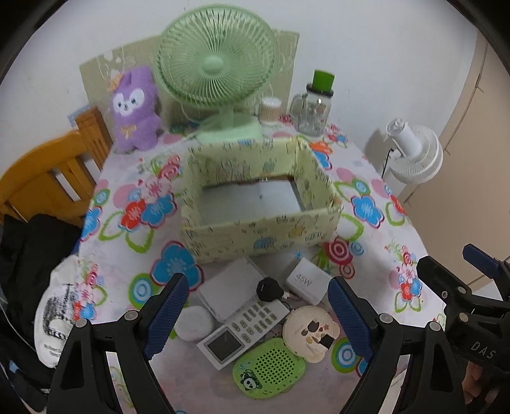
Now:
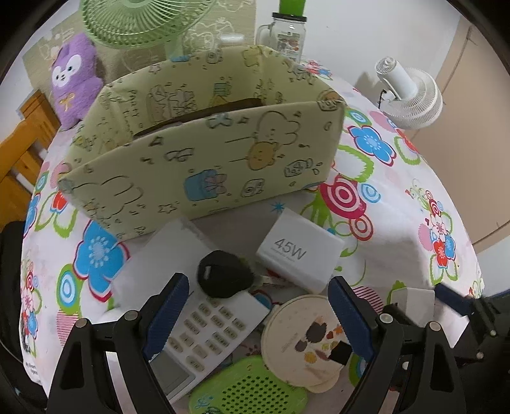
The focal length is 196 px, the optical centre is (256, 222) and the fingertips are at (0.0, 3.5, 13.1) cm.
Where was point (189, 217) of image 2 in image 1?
[248, 256]
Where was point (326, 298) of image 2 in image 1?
[322, 307]
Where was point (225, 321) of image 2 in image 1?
[266, 314]
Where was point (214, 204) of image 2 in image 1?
[264, 251]
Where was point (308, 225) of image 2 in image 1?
[314, 268]
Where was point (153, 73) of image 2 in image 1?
[225, 150]
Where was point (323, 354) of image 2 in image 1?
[316, 339]
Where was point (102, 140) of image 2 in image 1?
[194, 198]
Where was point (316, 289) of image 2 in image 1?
[314, 302]
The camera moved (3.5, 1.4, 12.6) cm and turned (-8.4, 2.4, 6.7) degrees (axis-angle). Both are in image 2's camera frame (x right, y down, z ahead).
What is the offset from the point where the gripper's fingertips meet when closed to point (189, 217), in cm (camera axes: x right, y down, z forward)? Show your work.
Match in image 1: (248, 256)
Lens distortion: small
With the camera's turn undone = (248, 256) rotated by (8.4, -2.4, -6.7) degrees = (242, 228)
Shift in x = 242 − 189 = 53 px
Pixels from centre = 242 − 256 = -14 px
Depth = (focal length × move right − pixels from centre × move ahead) ÷ shift = (196 × 3.5 − (-14) × 12.6) ÷ 53 = (686 − (-176.4)) ÷ 53 = 862.4 ÷ 53 = 16.3 cm
Right of the camera ≈ -5.9 cm
Down from the camera ≈ -0.5 cm
Offset = (right, down, depth) − fingertips = (-5.9, -0.5, 16.3) − (0.0, 3.5, 13.1) = (-5.9, -4.0, 3.2) cm
Would closing now pinch that exact spot? no
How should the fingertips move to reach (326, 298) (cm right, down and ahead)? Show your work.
Match in image 1: (322, 307)
Lens distortion: too large to triangulate
Estimated depth ≈ 13.9 cm
Right of the camera ≈ 5.5 cm
Down from the camera ≈ 6.0 cm
Offset = (right, down, depth) − fingertips = (5.5, 6.0, 13.9) − (0.0, 3.5, 13.1) = (5.5, 2.5, 0.8) cm
Would closing now pinch that exact spot? no
